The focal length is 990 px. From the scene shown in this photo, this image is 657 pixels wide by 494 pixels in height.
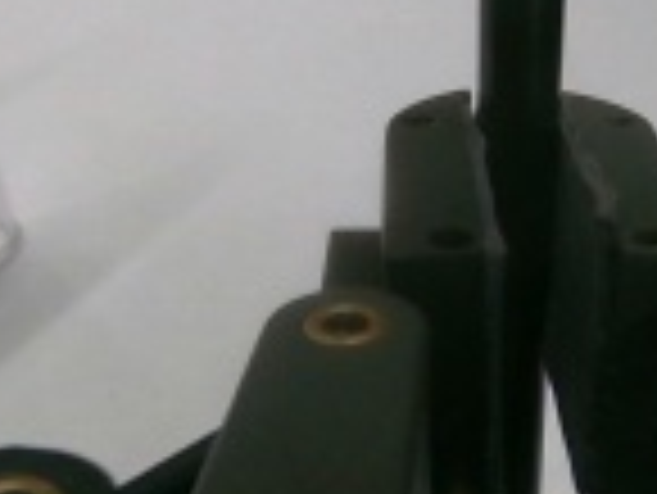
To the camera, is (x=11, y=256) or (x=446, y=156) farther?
(x=11, y=256)

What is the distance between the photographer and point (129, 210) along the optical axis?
0.810 feet

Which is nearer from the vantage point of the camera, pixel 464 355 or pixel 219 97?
pixel 464 355

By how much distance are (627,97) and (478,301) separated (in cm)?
20.7

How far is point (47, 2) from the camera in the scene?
0.949 feet

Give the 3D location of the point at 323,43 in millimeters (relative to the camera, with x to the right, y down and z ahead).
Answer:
(0, -58, 283)

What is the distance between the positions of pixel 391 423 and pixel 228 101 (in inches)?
8.21

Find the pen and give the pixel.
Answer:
(523, 292)

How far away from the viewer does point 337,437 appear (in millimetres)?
68

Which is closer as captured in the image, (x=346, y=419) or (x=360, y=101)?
(x=346, y=419)

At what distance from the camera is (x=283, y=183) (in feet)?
0.828

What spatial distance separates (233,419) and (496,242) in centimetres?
2.9

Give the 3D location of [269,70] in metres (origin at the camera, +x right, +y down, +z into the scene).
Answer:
(-0.015, -0.048, 0.276)

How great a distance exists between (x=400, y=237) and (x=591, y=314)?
19 millimetres

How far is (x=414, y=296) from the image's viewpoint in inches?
3.36

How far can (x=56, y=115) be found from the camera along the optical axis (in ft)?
0.867

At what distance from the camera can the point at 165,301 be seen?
23.2 centimetres

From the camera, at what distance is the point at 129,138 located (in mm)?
261
